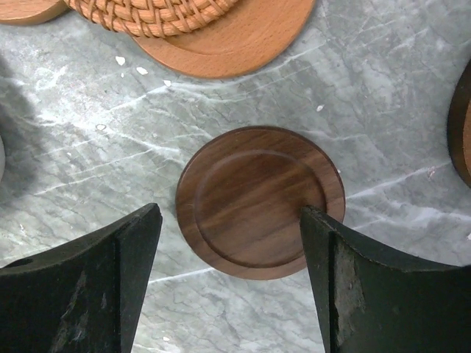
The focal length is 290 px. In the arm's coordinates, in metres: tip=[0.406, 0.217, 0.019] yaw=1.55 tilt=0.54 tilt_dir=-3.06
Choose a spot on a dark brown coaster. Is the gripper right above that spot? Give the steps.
Dark brown coaster: at (244, 189)
Going straight down, the gripper lands at: (235, 203)
Gap right in the image ≈ 0.005 m
Gap up in the image ≈ 0.008 m
Image right, in the arm's axes = (cos(yaw), sin(yaw)) = (cos(1.55), sin(1.55)) = (0.021, 1.000)
Image up, in the arm's axes = (-sin(yaw), cos(yaw)) = (-1.000, 0.021)
Move = gap right × image right + gap up × image up = 0.005 × (0.021, 1.000) + 0.008 × (-1.000, 0.021) = (-0.008, 0.005) m
Target = tip + move = (0.406, 0.217) + (-0.008, 0.005) = (0.398, 0.222) m
Length of the move = √((-0.008)² + 0.005²) = 0.009 m
Lined up (within 0.02 m)? 0.009 < 0.02, so yes
